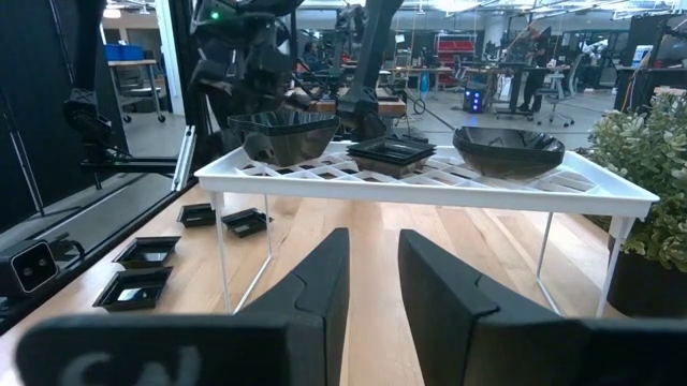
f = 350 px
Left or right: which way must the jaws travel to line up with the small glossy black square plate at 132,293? left
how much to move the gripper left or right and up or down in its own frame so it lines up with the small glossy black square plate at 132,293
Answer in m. 0.235 m left; 0.171 m down
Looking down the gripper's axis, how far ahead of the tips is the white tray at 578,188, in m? ~0.172 m
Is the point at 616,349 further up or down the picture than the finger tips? down
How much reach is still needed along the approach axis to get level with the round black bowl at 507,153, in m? ~0.183 m
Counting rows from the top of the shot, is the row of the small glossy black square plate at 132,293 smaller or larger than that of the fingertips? larger
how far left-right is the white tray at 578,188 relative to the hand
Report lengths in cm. 18.1 cm right
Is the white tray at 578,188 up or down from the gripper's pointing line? down
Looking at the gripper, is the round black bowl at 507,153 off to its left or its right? right
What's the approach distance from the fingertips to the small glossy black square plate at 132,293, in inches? ~8.2 in
